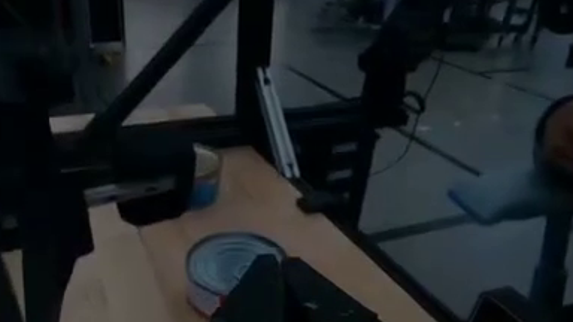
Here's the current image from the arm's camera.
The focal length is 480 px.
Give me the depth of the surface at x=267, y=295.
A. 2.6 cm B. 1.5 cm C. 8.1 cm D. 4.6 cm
C.
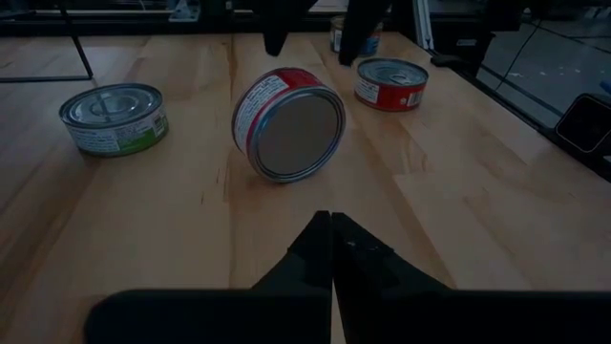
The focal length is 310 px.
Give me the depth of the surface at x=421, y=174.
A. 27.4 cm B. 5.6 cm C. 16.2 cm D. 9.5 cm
A.
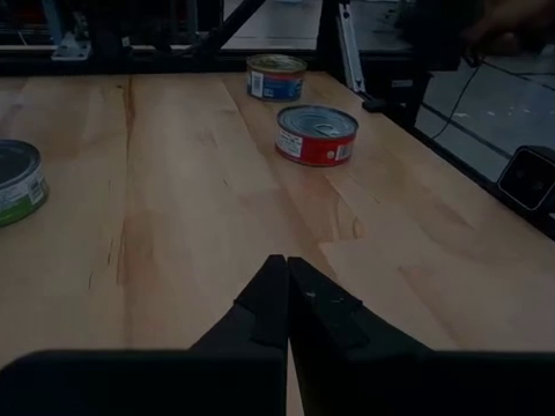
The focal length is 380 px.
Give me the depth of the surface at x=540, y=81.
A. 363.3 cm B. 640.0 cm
A.
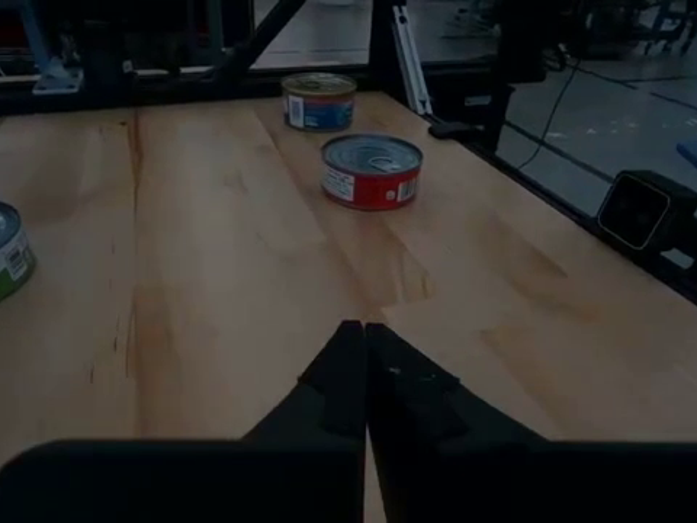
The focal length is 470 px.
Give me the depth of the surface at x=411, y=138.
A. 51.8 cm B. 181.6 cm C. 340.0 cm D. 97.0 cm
A.
